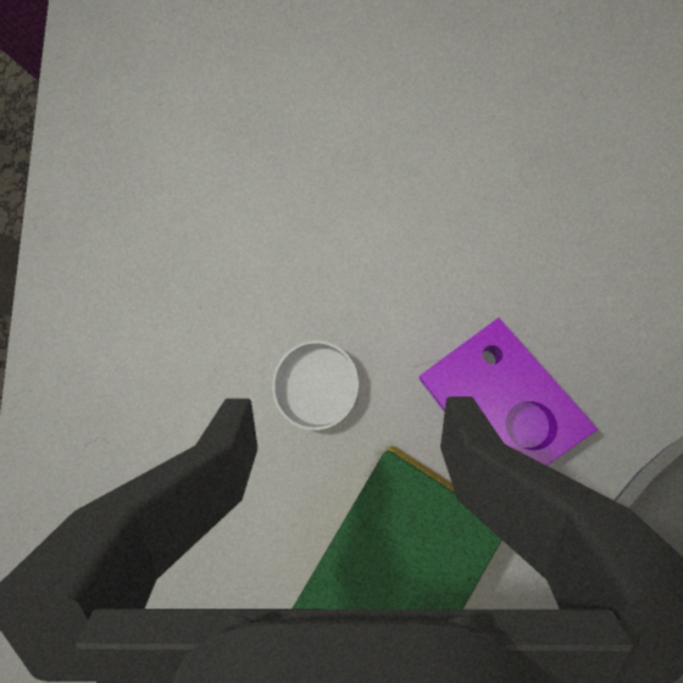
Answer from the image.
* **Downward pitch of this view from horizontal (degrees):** 74
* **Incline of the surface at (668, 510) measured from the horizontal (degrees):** 39
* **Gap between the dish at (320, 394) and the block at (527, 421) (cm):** 3.3
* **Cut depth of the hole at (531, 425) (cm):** 1.4
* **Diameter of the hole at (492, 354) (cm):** 1.0
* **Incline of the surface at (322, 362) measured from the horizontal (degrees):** 0
